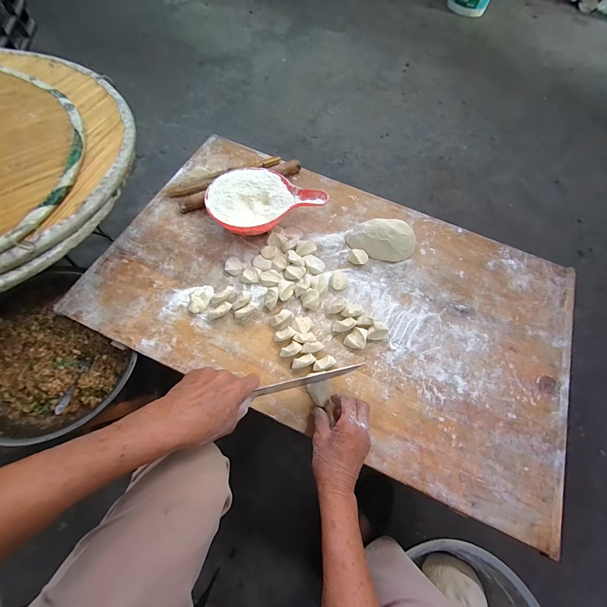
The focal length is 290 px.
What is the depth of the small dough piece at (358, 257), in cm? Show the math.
Opposite edges: (347, 257), (368, 257)
True size: about 4.3 cm
Size in the image = 368 - 347 = 21 px
Distance from the camera = focal length * true size / size in the image = 290 * 4.3 / 21 = 59.4 cm
